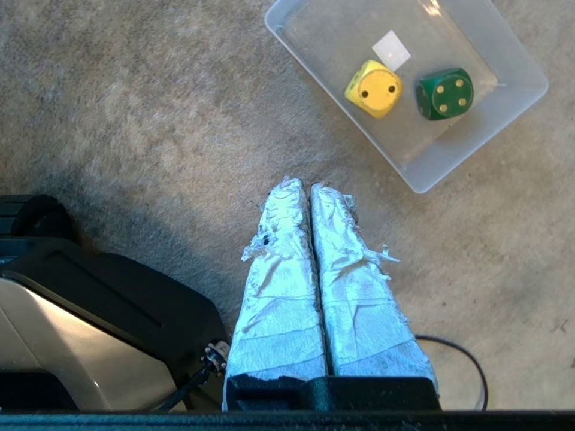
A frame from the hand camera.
> Point to a dark green die.
[445, 93]
> Point to a yellow die.
[373, 88]
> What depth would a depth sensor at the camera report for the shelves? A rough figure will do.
Not in the image.
> how far away is the point at [397, 105] from the camera in this shot
A rough figure will do.
Around 49 cm.
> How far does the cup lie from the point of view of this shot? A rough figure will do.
Cup not found.
